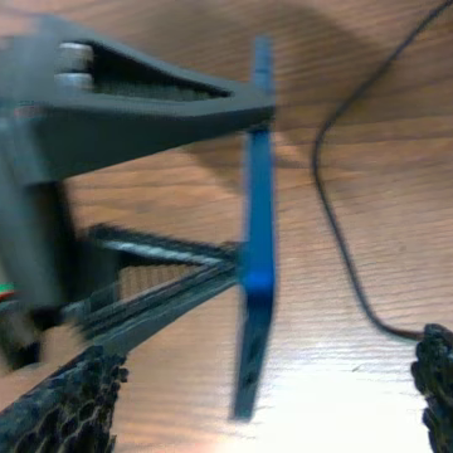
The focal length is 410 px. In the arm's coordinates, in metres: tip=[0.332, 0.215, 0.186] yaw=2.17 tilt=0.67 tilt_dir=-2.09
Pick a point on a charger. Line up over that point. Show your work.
Charger: at (317, 165)
Going straight down, the gripper lands at: (260, 368)
Gap right in the picture ~ -0.017 m, ignoring height (the point only appears right of the landing spot because of the viewpoint)
Gap up in the picture ~ 0.108 m
Picture right, in the arm's axes = (cos(yaw), sin(yaw)) = (cos(2.17), sin(2.17)) = (-0.564, 0.826)
Picture up, in the arm's axes = (-sin(yaw), cos(yaw)) = (-0.826, -0.564)
Move = gap right * picture right + gap up * picture up = -0.017 * (-0.564, 0.826) + 0.108 * (-0.826, -0.564) = (-0.080, -0.075) m
New position = tip + move = (0.332, 0.215) + (-0.080, -0.075) = (0.252, 0.140) m
Distance to move = sqrt((-0.080)**2 + (-0.075)**2) = 0.110 m
Lined up before moving (within 0.02 m)? 0.110 >= 0.02, so no
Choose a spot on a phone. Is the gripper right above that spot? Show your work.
Phone: at (256, 227)
Going straight down, the gripper lands at: (260, 368)
Gap right in the picture ~ 0.001 m
Gap up in the picture ~ 0.035 m
Picture right, in the arm's axes = (cos(yaw), sin(yaw)) = (cos(2.17), sin(2.17)) = (-0.564, 0.826)
Picture up, in the arm's axes = (-sin(yaw), cos(yaw)) = (-0.826, -0.564)
Move = gap right * picture right + gap up * picture up = 0.001 * (-0.564, 0.826) + 0.035 * (-0.826, -0.564) = (-0.029, -0.019) m
New position = tip + move = (0.332, 0.215) + (-0.029, -0.019) = (0.303, 0.196) m
Distance to move = sqrt((-0.029)**2 + (-0.019)**2) = 0.035 m
Lined up (within 0.02 m)? 0.035 >= 0.02, so no
